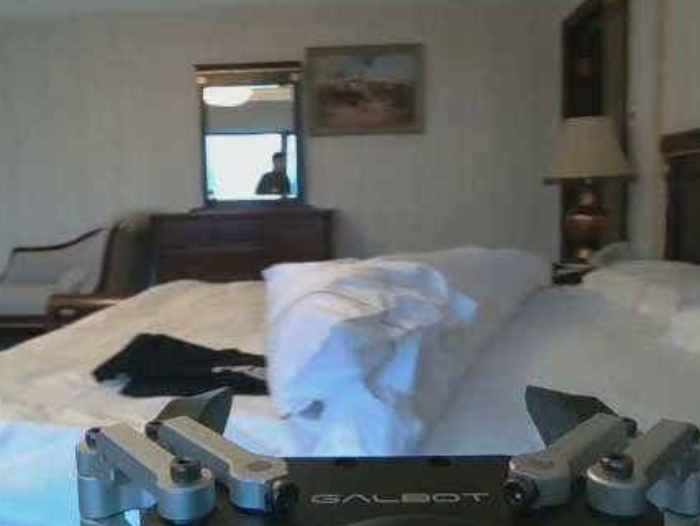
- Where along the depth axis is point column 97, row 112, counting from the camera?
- 455.9 cm
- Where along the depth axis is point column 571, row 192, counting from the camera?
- 427.2 cm
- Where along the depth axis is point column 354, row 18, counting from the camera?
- 443.4 cm
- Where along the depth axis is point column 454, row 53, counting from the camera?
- 444.3 cm
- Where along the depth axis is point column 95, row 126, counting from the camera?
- 457.1 cm
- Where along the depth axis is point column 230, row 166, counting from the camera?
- 455.2 cm
